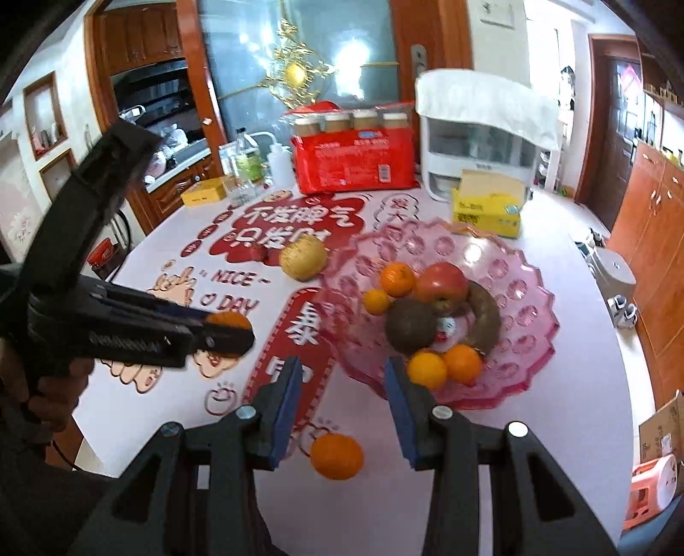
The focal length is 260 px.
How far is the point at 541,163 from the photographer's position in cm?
206.6

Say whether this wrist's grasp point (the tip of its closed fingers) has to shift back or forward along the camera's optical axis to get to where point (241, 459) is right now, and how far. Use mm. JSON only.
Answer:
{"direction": "back", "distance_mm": 71}

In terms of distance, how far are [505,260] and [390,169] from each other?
1.205ft

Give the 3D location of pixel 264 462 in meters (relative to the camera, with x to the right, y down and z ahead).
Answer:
(-0.024, 0.051, 0.065)

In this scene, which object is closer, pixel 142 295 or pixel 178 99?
pixel 142 295

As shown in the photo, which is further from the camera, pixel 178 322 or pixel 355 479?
pixel 355 479

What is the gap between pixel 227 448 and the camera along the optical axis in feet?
0.198

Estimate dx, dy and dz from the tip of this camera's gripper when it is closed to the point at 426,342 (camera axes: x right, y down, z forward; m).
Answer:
(0.082, 0.012, 0.119)

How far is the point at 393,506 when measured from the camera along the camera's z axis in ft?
0.583

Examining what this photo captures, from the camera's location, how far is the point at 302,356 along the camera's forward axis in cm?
30.7

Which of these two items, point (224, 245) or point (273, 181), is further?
point (273, 181)

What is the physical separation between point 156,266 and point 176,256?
6.4 cm

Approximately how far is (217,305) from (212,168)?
177.4cm

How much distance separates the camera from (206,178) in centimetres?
161.8

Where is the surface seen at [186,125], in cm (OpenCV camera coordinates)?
(-145.7, -157.6, 173.5)

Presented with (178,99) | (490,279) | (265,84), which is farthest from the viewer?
(178,99)

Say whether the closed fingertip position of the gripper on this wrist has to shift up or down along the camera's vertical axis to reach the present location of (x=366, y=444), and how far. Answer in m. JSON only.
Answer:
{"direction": "down", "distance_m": 0.110}

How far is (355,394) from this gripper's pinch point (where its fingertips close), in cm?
15.4

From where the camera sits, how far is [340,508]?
18.2 cm

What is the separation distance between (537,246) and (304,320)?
0.443 m

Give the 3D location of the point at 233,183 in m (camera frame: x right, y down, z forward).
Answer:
(-0.302, -0.308, 0.633)

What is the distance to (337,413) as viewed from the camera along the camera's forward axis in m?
0.253

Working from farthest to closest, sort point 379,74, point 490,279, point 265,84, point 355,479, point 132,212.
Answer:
point 132,212 > point 265,84 > point 379,74 > point 490,279 > point 355,479

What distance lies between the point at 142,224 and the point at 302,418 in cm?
157.9

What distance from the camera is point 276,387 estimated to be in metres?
0.095

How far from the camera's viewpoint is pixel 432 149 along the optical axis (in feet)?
1.458

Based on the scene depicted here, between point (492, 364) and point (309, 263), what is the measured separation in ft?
0.893
